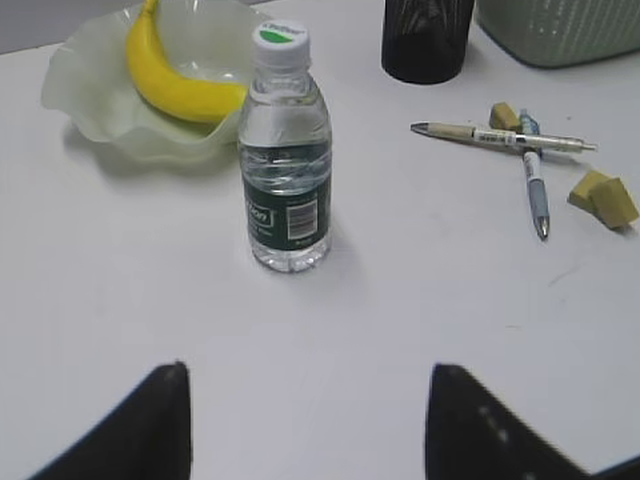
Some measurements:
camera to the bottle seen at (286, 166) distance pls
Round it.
Roughly 15 inches.

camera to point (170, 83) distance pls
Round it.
Roughly 22 inches.

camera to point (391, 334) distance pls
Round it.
Roughly 16 inches.

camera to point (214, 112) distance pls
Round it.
Roughly 21 inches.

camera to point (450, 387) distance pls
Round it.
Roughly 4 inches.

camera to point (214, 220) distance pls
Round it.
Roughly 19 inches.

